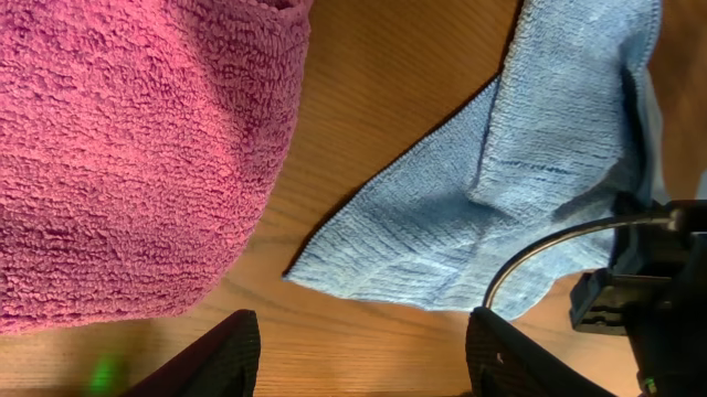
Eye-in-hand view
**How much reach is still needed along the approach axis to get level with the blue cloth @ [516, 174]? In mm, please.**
182 millimeters or so.

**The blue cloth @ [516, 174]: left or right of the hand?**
The blue cloth @ [516, 174]? right.

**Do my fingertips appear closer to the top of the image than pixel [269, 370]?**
Yes.

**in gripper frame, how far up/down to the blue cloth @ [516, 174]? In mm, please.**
You'd move 30 millimeters down.

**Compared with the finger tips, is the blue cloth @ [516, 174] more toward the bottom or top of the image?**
The blue cloth @ [516, 174] is nearer the top of the image than the finger tips.

